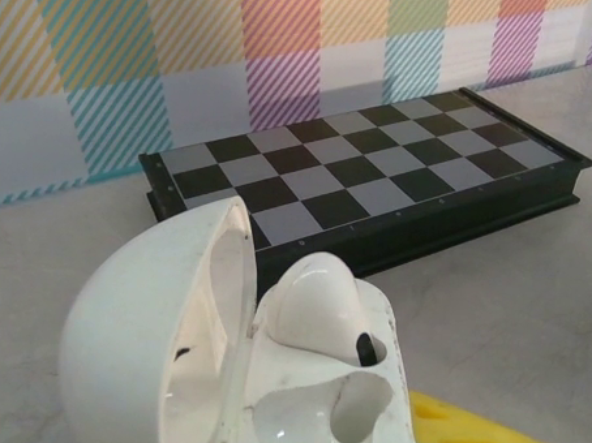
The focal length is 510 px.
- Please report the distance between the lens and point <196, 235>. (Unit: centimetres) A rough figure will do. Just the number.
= 6
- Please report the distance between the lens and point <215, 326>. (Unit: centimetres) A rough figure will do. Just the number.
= 7
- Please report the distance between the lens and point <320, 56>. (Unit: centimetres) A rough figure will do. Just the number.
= 57
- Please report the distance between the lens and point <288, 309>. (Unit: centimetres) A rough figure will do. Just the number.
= 7
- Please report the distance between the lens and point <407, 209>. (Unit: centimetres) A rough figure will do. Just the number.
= 38
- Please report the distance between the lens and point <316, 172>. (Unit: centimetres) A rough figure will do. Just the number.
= 43
